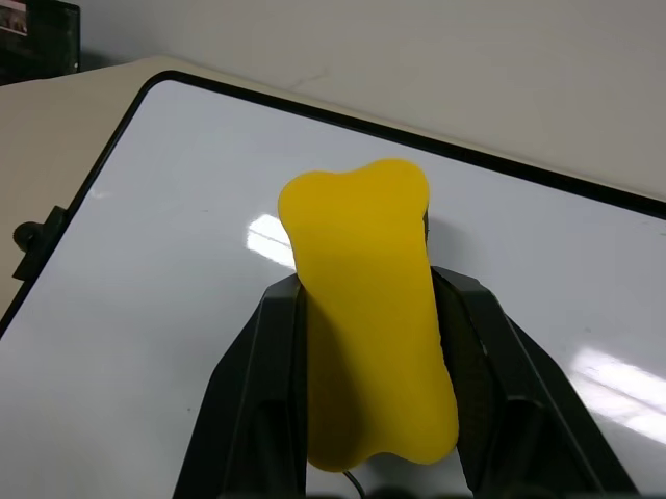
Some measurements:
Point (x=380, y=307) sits 3.4 inches from the camera.
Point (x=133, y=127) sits 6.3 inches from the camera.
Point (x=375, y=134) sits 5.2 inches from the camera.
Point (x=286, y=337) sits 2.8 inches from the camera.
